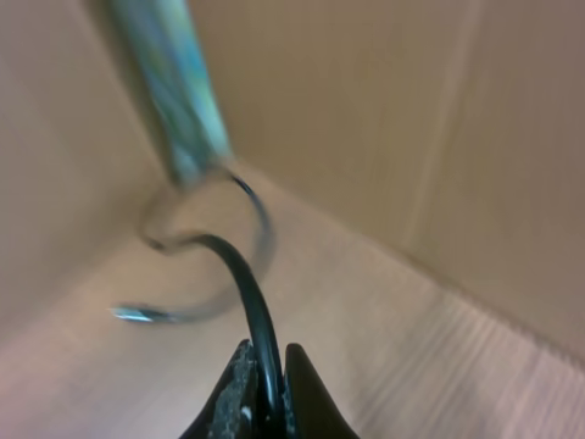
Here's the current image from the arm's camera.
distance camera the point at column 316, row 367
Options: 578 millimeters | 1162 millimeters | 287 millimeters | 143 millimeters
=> 287 millimeters
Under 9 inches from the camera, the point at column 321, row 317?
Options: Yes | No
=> No
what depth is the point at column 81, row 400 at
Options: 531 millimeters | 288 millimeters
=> 288 millimeters
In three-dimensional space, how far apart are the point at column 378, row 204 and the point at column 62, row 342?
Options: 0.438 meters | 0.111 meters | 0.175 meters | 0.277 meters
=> 0.277 meters
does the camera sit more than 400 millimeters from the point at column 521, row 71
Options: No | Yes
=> No
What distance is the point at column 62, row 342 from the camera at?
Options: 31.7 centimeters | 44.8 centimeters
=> 31.7 centimeters
